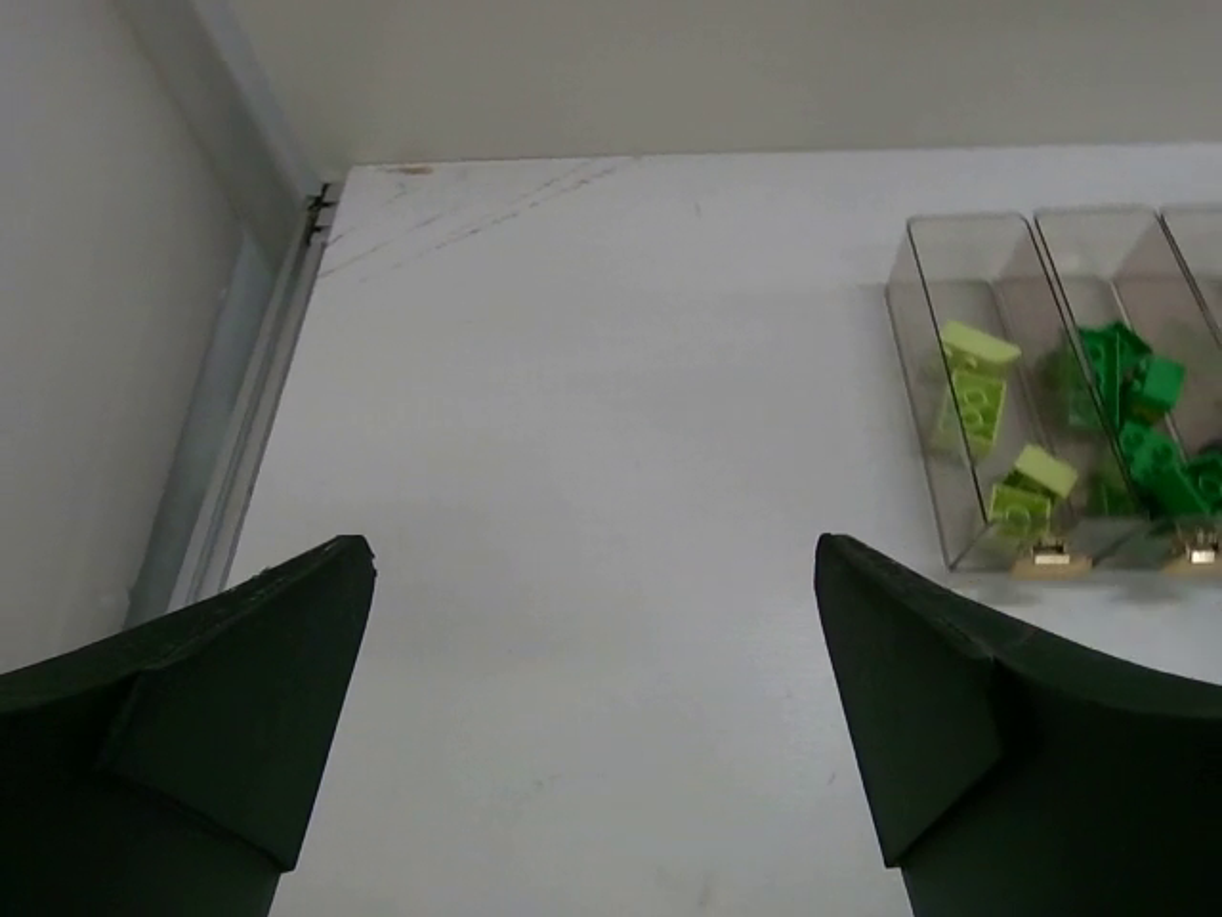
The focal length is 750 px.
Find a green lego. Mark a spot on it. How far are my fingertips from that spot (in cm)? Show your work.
Where the fingertips would meet: pixel (587, 550), depth ≈ 14.9 cm
Green lego: pixel (1156, 386), depth ≈ 44.1 cm
Forward = object depth - fingertip depth = 44.1 - 14.9 = 29.2 cm
Right of the fingertips ≈ 32.8 cm
Down from the fingertips ≈ -6.5 cm
Straight-line distance = sqrt(forward^2 + right^2 + down^2) = sqrt(29.2^2 + 32.8^2 + (-6.5)^2) = 44.4 cm
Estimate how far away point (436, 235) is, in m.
0.58
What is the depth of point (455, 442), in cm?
48.9
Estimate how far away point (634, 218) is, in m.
0.58
